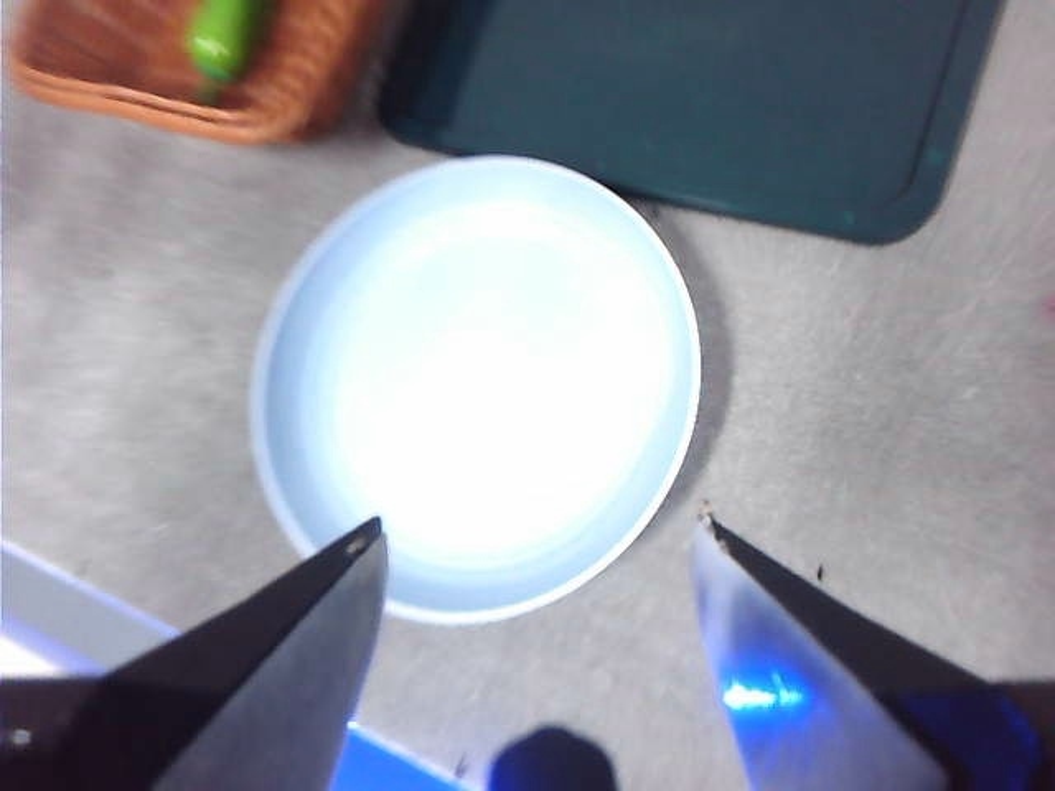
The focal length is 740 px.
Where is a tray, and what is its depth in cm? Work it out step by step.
Location: (693, 99)
Endpoints: (383, 122), (965, 122)
Apparent size = 965 - 383 = 582 px
True size ≈ 26.0 cm
Distance = focal length · true size / apparent size = 740 · 26.0 / 582 = 33.1 cm
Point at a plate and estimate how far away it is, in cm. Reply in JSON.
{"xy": [297, 478], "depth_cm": 34.4}
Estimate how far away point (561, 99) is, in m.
0.35
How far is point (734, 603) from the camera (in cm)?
11.0
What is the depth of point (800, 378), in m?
0.30
